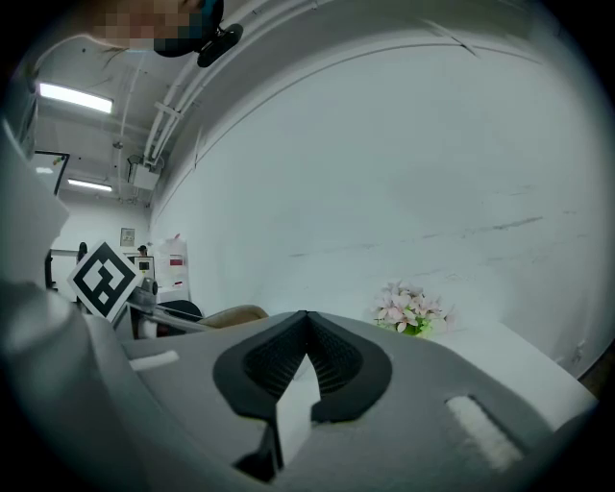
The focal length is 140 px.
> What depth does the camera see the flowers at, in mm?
Somewhere near 272 mm.
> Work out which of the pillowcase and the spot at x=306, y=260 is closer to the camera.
I can't find the pillowcase in this picture.
